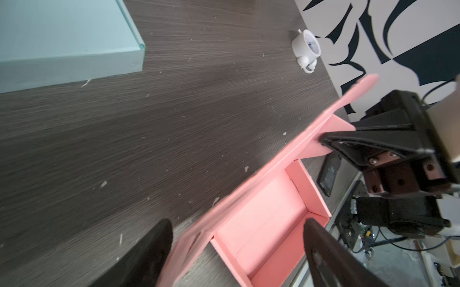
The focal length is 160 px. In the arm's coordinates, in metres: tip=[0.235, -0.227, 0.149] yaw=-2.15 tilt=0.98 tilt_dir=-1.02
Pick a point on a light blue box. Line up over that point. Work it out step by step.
Light blue box: pixel (66, 41)
Going straight down, the gripper lands at: (176, 217)
Gap right in the picture ≈ -0.133 m
Gap up in the picture ≈ 0.151 m
Picture right, in the arm's axes = (cos(yaw), sin(yaw)) = (cos(-2.15), sin(-2.15)) = (-0.547, -0.837)
Picture up, in the arm's axes = (-sin(yaw), cos(yaw)) = (0.837, -0.547)
Move = gap right × picture right + gap up × picture up = -0.133 × (-0.547, -0.837) + 0.151 × (0.837, -0.547) = (0.199, 0.029) m
New position = tip + move = (0.235, -0.227) + (0.199, 0.029) = (0.434, -0.198) m
Distance to move = √(0.199² + 0.029²) = 0.201 m
Lined up before moving (within 0.02 m)? 0.201 ≥ 0.02, so no
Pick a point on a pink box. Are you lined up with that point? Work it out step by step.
Pink box: pixel (253, 225)
Going straight down, the gripper lands at: (176, 217)
Gap right in the picture ≈ 0.120 m
Gap up in the picture ≈ -0.015 m
Picture right, in the arm's axes = (cos(yaw), sin(yaw)) = (cos(-2.15), sin(-2.15)) = (-0.547, -0.837)
Picture up, in the arm's axes = (-sin(yaw), cos(yaw)) = (0.837, -0.547)
Move = gap right × picture right + gap up × picture up = 0.120 × (-0.547, -0.837) + (-0.015) × (0.837, -0.547) = (-0.078, -0.092) m
New position = tip + move = (0.235, -0.227) + (-0.078, -0.092) = (0.157, -0.319) m
Distance to move = √((-0.078)² + (-0.092)²) = 0.121 m
Lined up (within 0.02 m)? 0.121 ≥ 0.02, so no
